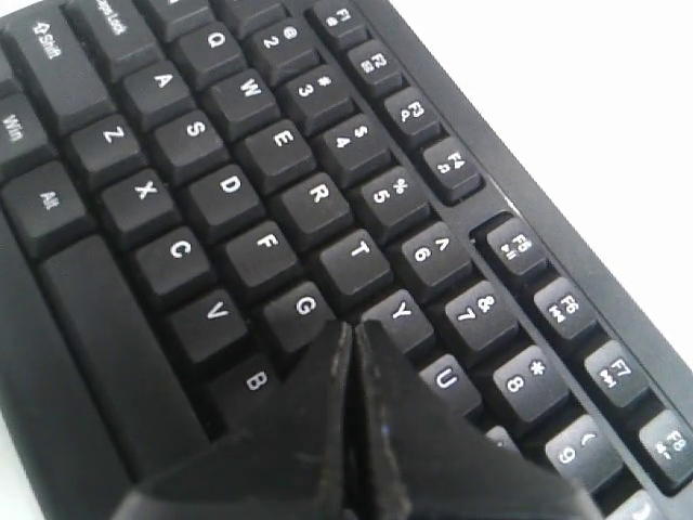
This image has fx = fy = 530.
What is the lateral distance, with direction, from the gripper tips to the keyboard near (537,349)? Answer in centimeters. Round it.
right: 4 centimeters

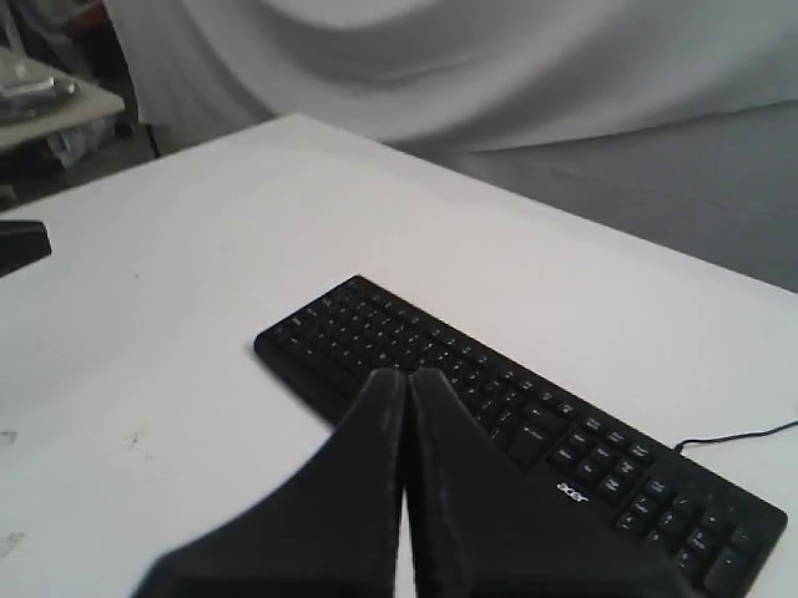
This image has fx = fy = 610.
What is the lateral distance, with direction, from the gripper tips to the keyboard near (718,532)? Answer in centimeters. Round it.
right: 20 centimeters

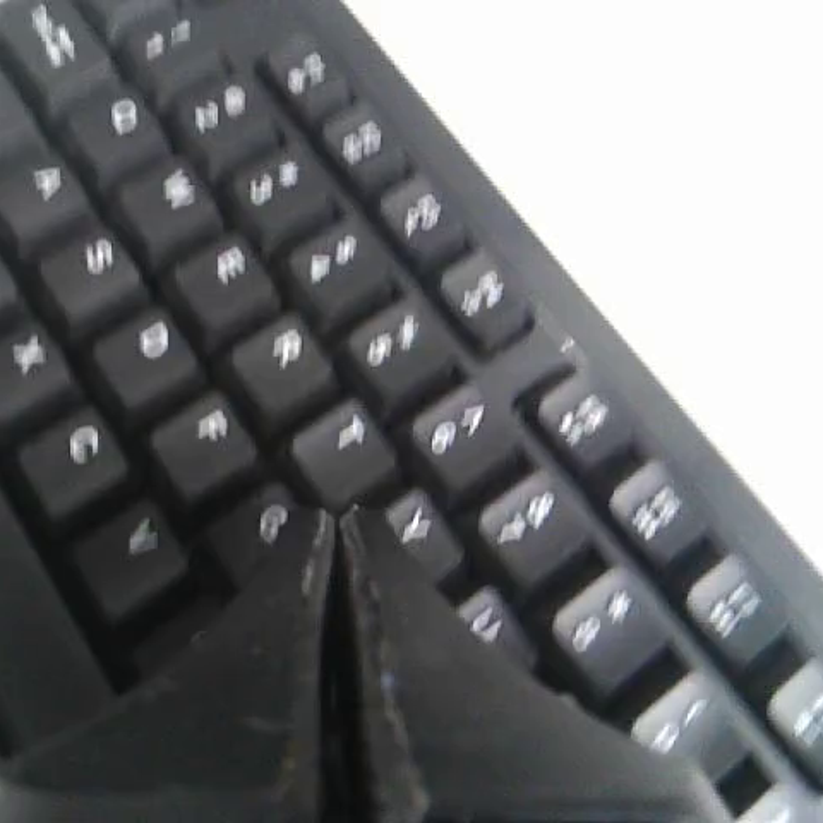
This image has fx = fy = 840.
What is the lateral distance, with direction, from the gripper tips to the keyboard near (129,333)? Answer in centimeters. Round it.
left: 4 centimeters

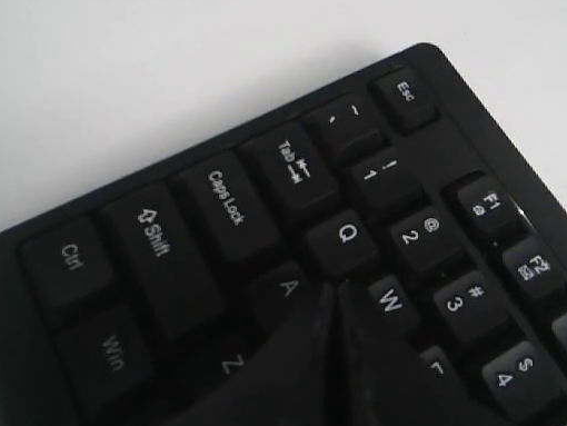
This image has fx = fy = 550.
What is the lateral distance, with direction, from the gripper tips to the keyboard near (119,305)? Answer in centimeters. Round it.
left: 5 centimeters

